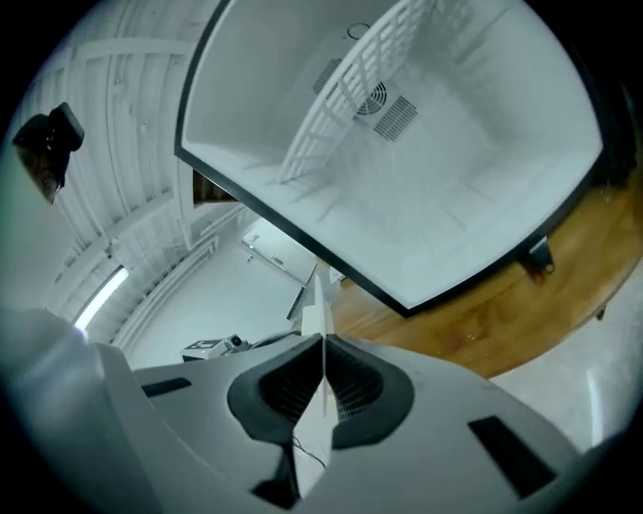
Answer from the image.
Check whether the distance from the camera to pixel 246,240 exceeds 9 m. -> No.
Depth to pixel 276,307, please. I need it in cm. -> Around 351.7 cm.
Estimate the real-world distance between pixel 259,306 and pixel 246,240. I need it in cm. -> Around 189.9 cm.
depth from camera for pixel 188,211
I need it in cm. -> Around 203.3 cm.
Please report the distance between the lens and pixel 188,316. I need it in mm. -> Around 2433 mm.
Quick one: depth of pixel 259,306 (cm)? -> Around 332.9 cm.
